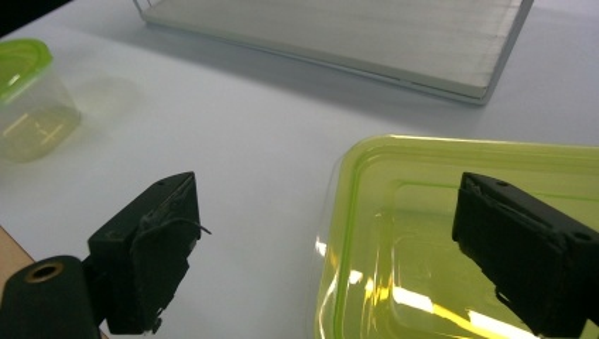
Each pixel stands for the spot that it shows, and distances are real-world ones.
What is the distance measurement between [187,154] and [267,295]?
128mm

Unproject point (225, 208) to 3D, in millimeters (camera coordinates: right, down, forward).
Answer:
(-48, 26, 202)

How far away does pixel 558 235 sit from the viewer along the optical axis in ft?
0.206

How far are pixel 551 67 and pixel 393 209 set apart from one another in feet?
0.586

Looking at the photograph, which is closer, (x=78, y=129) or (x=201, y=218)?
(x=201, y=218)

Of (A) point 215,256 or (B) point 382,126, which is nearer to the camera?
(A) point 215,256

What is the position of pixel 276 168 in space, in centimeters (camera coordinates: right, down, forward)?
(-1.6, 0.0, 21.6)

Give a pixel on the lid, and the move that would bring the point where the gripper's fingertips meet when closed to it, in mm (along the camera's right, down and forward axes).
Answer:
(424, 191), offset (68, 7, 74)

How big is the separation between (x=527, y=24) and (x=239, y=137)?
0.880 feet

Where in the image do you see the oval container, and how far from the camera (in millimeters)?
(28,99), 241 millimeters

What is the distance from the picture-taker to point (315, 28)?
0.288m

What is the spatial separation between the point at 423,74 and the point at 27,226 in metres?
0.308

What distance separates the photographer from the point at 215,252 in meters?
0.184

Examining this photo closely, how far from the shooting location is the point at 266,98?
263mm

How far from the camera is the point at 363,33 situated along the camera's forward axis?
0.272m

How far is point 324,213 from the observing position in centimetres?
18.9

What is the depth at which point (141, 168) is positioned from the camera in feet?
0.774

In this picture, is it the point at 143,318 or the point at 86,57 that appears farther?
the point at 86,57

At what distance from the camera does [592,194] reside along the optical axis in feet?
0.542
